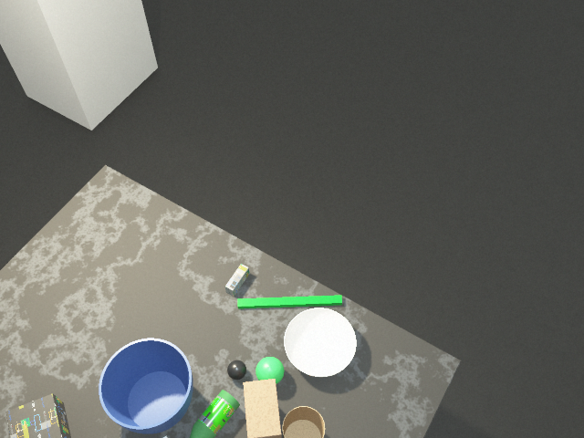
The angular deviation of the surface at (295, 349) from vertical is 53 degrees.
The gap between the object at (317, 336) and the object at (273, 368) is 1.7 cm.
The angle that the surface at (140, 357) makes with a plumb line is 10 degrees.
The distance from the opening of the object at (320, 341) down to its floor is 3.8 cm.
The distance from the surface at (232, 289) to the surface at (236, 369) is 18.3 cm.
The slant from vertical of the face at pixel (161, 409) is 90 degrees.
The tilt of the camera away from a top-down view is 33 degrees.
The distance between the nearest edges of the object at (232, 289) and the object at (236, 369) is 15.6 cm.
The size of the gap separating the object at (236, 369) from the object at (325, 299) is 12.6 cm.
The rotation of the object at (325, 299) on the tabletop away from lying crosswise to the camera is 2 degrees.
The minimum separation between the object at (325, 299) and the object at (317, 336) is 3.0 cm.
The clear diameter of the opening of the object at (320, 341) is 14.8 cm.
